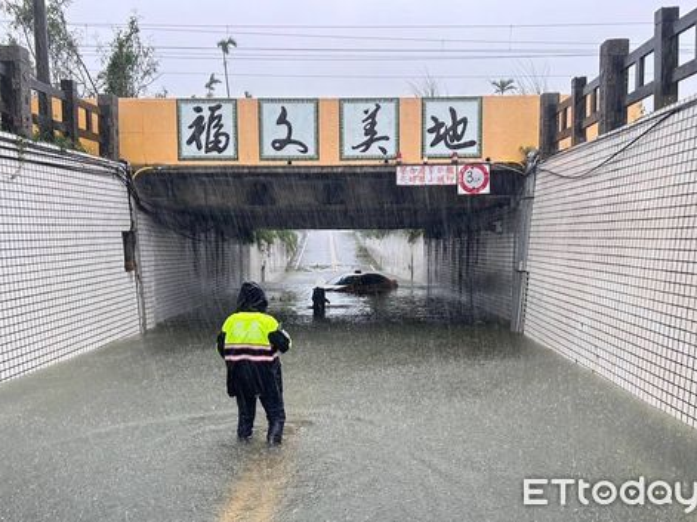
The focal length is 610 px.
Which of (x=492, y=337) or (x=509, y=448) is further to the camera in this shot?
(x=492, y=337)

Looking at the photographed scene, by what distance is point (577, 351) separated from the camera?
840 cm

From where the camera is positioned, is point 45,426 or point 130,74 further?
point 130,74

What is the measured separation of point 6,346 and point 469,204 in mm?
10331

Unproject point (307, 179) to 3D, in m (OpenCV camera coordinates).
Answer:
(-0.85, -1.67, 12.51)

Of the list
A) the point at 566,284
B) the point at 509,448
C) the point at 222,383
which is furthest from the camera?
the point at 566,284

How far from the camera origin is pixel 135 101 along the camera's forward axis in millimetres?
11591

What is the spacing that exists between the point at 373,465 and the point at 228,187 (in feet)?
31.2

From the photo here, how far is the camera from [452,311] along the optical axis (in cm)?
1647

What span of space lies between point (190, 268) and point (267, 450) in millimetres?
12651

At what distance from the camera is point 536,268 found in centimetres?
1096

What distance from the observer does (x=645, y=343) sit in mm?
6289

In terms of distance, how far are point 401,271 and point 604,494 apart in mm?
33563

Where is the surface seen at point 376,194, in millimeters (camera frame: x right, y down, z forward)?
(610, -1444, 13187)

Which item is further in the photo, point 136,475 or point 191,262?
point 191,262

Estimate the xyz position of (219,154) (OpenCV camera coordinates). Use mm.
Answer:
(-2429, -2011, 11480)

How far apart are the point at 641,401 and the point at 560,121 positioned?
6369 mm

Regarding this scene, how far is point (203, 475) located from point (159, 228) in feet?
33.3

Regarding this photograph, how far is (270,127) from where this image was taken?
1138cm

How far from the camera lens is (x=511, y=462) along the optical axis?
4694 mm

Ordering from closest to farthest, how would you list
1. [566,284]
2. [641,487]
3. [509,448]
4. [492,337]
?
[641,487] < [509,448] < [566,284] < [492,337]

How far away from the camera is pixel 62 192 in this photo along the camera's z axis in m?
9.04

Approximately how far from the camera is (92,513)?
12.6ft
